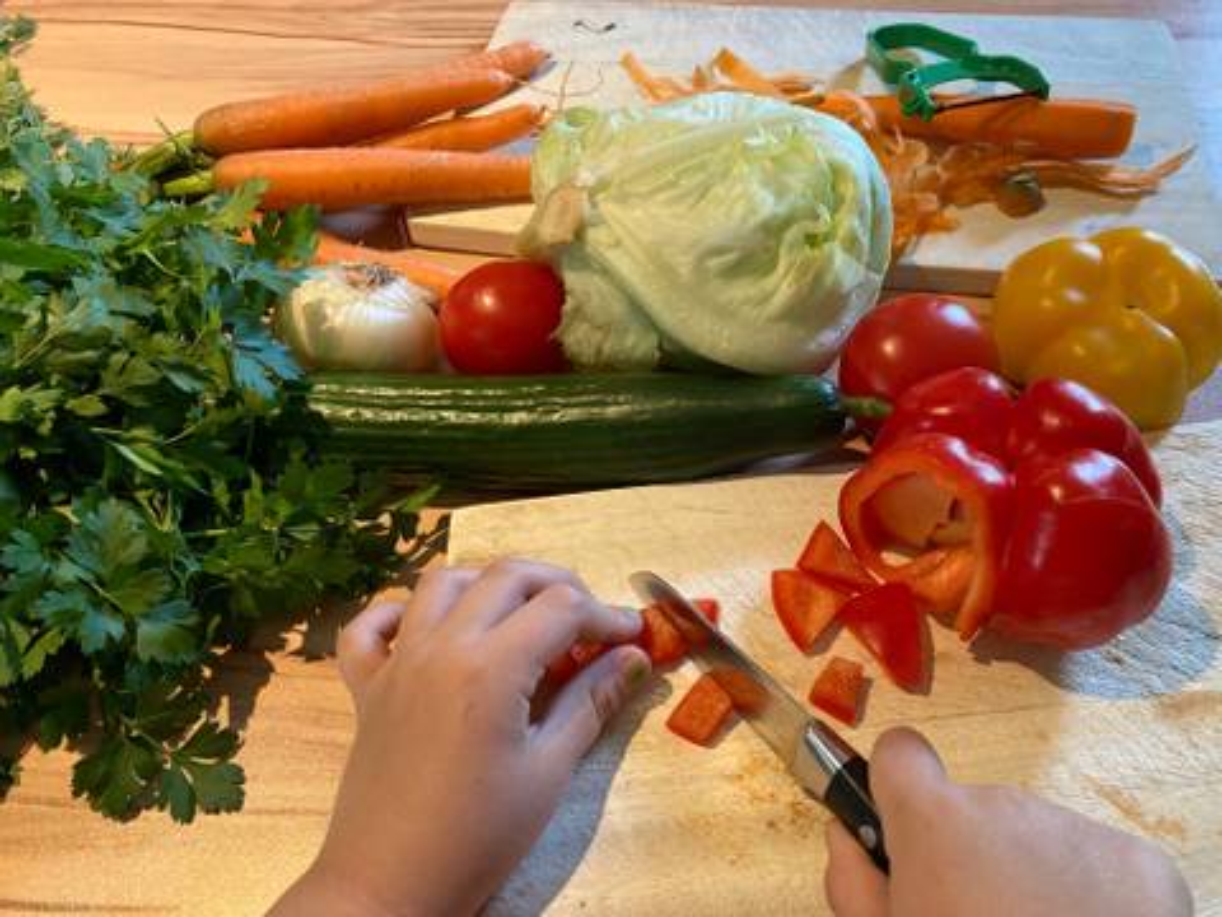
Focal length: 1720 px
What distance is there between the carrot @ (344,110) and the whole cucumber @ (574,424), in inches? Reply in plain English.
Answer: approx 10.7 inches
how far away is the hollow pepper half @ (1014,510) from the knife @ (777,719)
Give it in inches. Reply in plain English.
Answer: 4.6 inches or so.
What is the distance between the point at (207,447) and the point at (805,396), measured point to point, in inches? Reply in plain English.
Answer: roughly 9.7 inches
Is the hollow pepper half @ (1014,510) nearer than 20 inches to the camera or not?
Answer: no
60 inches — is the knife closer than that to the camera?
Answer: yes
